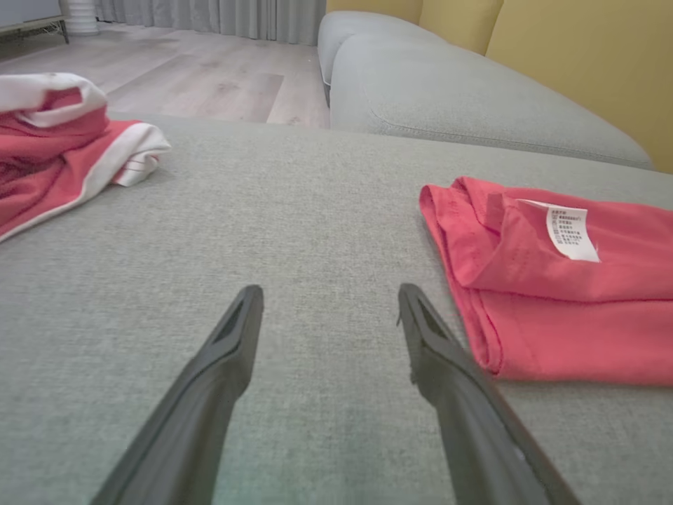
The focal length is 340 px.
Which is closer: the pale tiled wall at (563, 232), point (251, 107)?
I don't see the pale tiled wall anywhere in the frame.
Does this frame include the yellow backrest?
Yes.
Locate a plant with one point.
I'd need a view that shows the plant, and this one doesn't.
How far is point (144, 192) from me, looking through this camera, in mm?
217mm.
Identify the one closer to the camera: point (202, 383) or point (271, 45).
Point (202, 383).
